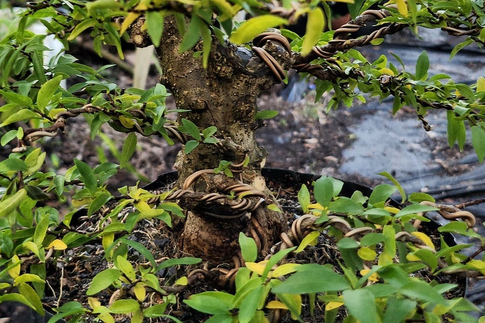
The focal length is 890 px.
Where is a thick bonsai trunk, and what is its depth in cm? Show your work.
Pixel: (233, 144)
Edge pixels: (213, 45), (233, 261)
Apparent size = √((233 - 213)² + (261 - 45)²) = 217 px
Real size ≈ 15.8 cm
Depth = focal length × real size / apparent size = 890 × 15.8 / 217 = 64.8 cm
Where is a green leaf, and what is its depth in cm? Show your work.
Pixel: (311, 282)
Edge pixels: (273, 286), (344, 277)
Apparent size = √((344 - 273)² + (286 - 277)²) = 72 px
Real size ≈ 3.7 cm
Depth = focal length × real size / apparent size = 890 × 3.7 / 72 = 45.7 cm
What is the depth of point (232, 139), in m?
0.66
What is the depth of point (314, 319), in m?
0.61
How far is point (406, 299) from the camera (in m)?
0.46
